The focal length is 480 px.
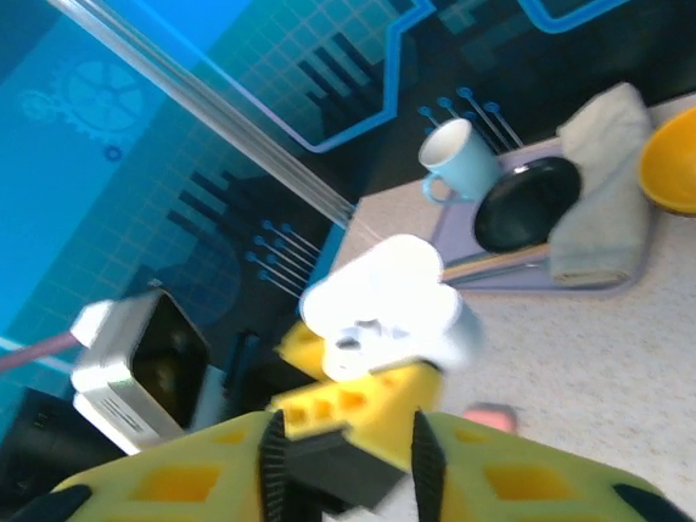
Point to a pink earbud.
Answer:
[492, 419]

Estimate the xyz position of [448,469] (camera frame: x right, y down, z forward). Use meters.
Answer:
(0.014, 0.029, 0.066)

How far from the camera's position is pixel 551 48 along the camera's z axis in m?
0.56

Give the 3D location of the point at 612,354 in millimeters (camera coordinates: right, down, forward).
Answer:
(249, 88, 450)

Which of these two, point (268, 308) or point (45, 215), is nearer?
point (45, 215)

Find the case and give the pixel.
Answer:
(382, 302)

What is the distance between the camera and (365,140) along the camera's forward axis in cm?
83.0

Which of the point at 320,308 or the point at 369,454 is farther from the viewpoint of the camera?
the point at 320,308

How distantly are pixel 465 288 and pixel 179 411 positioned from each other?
0.51 m

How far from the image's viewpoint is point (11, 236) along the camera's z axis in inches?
26.54

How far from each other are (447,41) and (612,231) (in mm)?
313

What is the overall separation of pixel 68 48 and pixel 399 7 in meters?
0.54

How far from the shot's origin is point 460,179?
665 millimetres

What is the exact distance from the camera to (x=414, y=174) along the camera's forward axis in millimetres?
863

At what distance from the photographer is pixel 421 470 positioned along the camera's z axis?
83 millimetres

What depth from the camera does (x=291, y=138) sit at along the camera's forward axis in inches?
35.63

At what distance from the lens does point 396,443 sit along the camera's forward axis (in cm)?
16.7

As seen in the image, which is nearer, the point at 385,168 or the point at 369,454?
the point at 369,454

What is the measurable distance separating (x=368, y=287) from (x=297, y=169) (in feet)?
2.67
